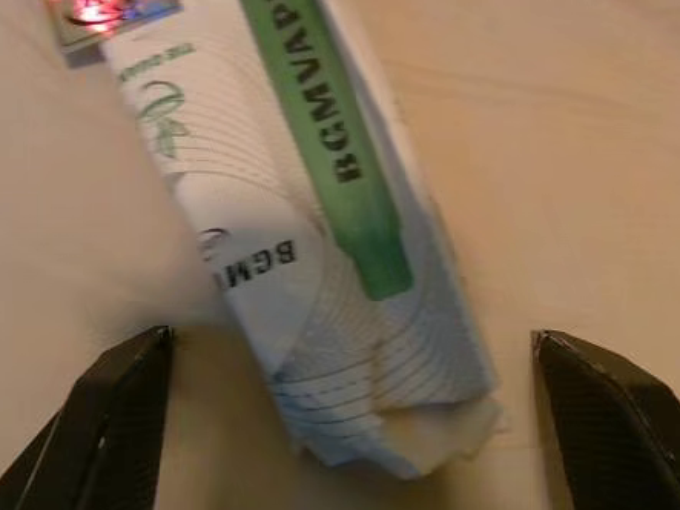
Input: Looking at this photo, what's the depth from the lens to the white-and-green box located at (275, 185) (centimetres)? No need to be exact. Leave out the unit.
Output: 10
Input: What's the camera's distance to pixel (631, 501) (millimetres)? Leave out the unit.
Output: 79
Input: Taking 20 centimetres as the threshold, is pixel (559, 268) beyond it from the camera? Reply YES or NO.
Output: NO
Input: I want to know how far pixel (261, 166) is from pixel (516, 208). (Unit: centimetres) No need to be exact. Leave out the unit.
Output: 5
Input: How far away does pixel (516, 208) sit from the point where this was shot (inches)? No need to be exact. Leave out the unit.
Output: 5
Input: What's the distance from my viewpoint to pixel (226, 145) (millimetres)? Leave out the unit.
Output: 103
